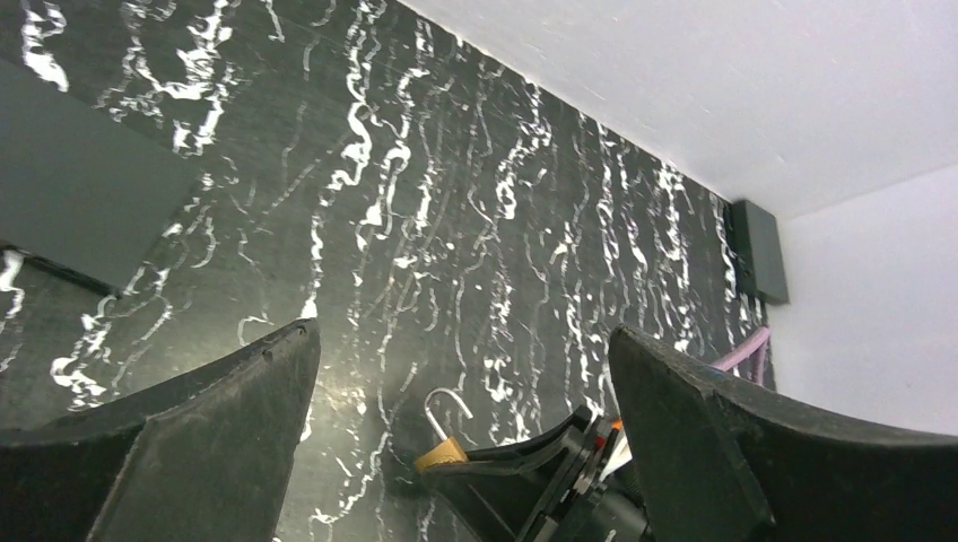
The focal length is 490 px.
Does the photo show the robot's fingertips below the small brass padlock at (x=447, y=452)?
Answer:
no
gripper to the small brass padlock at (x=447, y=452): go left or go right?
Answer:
left
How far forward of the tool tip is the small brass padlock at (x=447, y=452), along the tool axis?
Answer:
43 mm
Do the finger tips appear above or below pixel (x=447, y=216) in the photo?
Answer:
below
